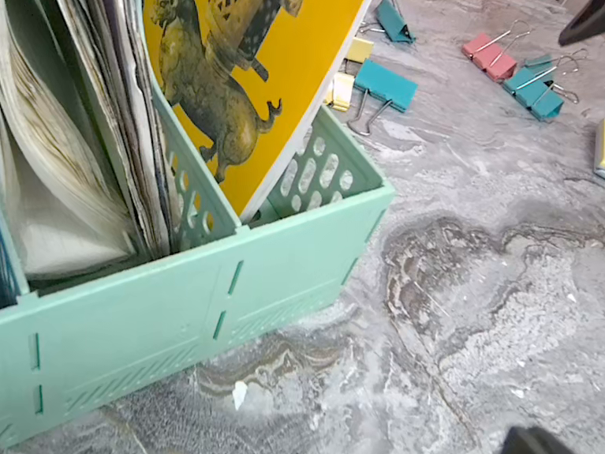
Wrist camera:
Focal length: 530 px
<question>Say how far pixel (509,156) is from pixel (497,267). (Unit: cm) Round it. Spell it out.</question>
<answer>twelve centimetres</answer>
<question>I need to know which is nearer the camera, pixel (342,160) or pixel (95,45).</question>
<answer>pixel (95,45)</answer>
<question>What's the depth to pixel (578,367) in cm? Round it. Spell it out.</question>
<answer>thirty-four centimetres</answer>
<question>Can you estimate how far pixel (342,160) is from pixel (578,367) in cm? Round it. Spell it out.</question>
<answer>nineteen centimetres</answer>
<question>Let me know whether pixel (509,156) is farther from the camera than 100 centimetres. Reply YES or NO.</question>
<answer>NO</answer>
